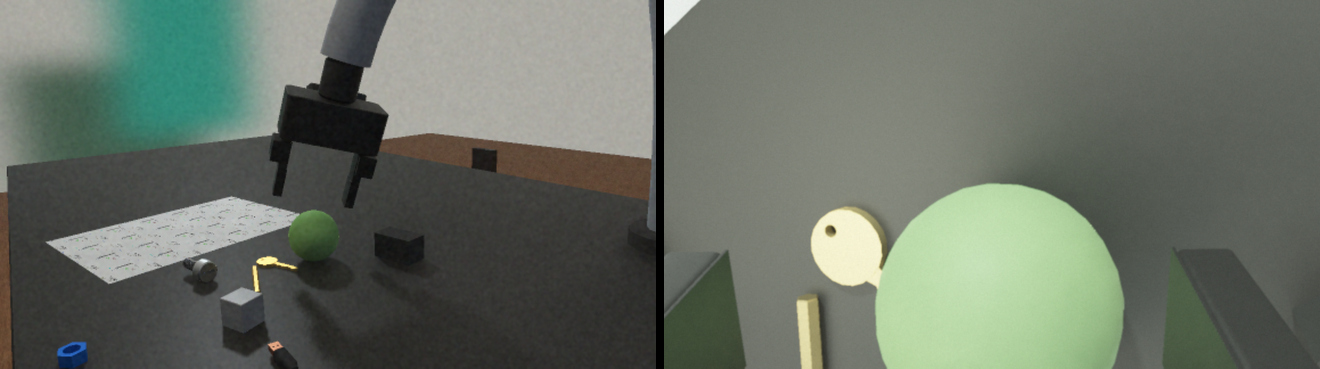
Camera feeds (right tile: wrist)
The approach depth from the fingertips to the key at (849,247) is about 7.2cm.
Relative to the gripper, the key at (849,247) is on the left.
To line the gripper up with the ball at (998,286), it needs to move 0.8cm right.
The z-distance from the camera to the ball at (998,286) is 11.7cm.
